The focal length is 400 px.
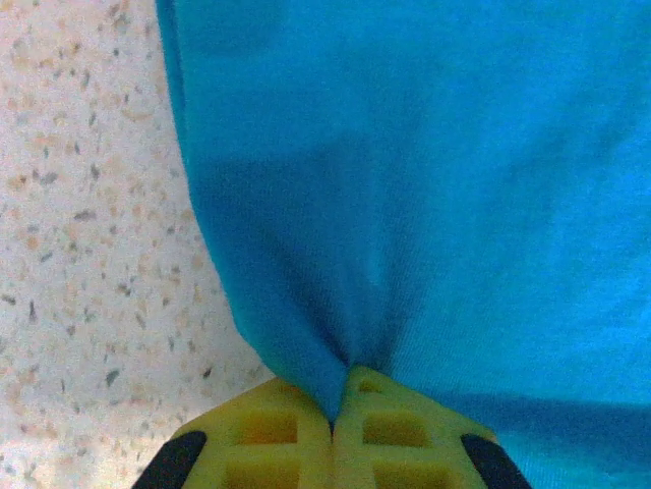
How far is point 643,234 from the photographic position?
10.0 centimetres

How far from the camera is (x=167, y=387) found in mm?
98

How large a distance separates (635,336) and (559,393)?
0.079 ft

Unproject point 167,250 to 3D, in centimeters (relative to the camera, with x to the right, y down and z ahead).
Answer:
(-3.9, 0.2, 9.7)

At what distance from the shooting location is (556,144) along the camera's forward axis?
0.326ft

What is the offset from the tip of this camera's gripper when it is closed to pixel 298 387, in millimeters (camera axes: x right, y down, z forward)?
(-7, -6, -15)

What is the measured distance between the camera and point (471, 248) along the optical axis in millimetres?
99

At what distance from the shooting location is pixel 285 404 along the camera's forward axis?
0.072 meters

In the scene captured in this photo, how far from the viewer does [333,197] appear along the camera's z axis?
9.6cm

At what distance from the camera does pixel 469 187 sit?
0.098m

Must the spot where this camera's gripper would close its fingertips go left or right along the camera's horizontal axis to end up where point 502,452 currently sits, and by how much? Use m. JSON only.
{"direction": "right", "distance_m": 0.025}

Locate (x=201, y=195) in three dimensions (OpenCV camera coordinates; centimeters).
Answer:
(-2.9, -1.1, 9.3)

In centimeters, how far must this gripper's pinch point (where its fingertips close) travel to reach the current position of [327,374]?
1.1

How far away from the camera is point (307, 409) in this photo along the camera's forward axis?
0.071 meters

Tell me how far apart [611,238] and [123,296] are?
0.124 meters

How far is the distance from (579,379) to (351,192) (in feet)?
0.250

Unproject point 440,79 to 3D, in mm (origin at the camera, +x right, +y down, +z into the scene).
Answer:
(28, -40, 97)

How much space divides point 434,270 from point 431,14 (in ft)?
0.204

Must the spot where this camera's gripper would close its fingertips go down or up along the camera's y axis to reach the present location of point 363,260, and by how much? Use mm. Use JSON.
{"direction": "up", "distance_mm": 30}

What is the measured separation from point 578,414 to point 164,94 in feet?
0.433

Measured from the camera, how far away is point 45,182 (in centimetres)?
9.5
